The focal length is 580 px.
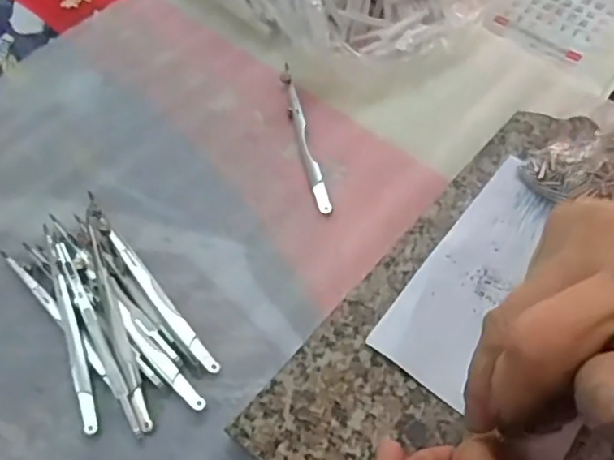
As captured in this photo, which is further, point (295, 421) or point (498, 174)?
point (498, 174)

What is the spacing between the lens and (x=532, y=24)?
39.0 cm

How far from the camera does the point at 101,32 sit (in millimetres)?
393

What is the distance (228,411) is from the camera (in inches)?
10.60

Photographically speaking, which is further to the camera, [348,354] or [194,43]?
[194,43]

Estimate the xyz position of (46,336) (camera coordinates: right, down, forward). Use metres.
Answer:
(-0.128, 0.053, 0.292)

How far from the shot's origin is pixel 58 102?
1.179 ft

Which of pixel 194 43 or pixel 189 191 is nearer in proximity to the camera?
pixel 189 191

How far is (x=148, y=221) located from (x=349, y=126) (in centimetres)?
12.8

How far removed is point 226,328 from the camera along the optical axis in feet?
0.958

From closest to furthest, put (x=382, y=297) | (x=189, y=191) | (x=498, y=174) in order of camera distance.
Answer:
1. (x=382, y=297)
2. (x=498, y=174)
3. (x=189, y=191)

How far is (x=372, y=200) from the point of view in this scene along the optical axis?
323 mm

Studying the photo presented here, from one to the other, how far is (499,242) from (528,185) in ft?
0.121

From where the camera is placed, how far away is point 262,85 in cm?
36.5

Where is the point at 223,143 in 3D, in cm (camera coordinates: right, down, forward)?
(-4.8, -5.0, 34.8)

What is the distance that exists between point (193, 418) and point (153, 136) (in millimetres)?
167

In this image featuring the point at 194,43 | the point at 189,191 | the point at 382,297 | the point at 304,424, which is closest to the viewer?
the point at 304,424

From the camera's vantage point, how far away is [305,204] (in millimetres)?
322

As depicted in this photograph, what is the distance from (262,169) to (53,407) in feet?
0.535

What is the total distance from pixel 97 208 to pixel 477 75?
23.8 cm

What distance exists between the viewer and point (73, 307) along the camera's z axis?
0.285 metres

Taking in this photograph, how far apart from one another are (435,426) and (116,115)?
252 mm

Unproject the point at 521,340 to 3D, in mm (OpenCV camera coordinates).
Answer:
(59, 31, 157)
